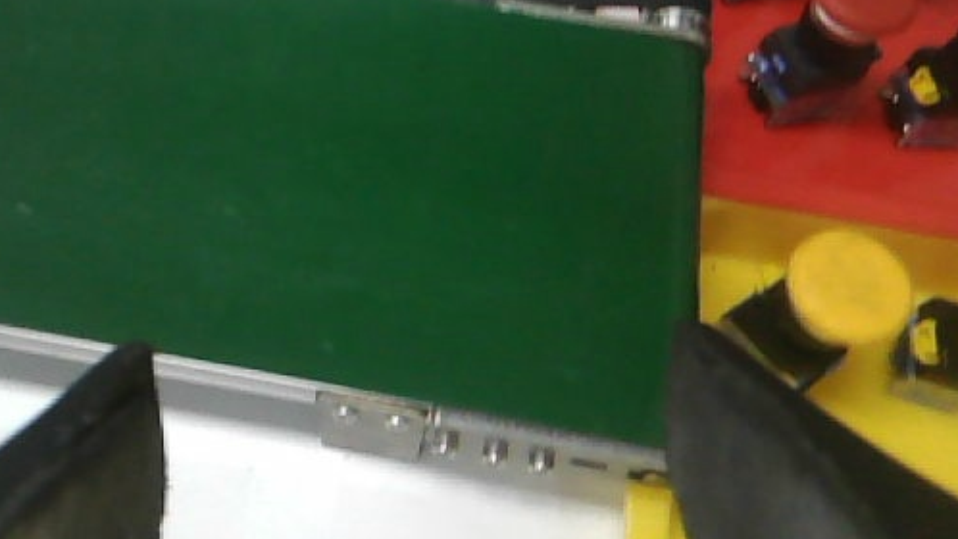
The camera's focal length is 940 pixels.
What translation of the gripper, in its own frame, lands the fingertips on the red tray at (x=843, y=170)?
7.1 inches to the right, then 2.9 inches down, then 10.3 inches forward

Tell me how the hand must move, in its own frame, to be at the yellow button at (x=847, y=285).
5.2 inches to the right, then 2.7 inches down, then 6.1 inches forward

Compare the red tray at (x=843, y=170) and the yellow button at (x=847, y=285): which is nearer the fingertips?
yellow button

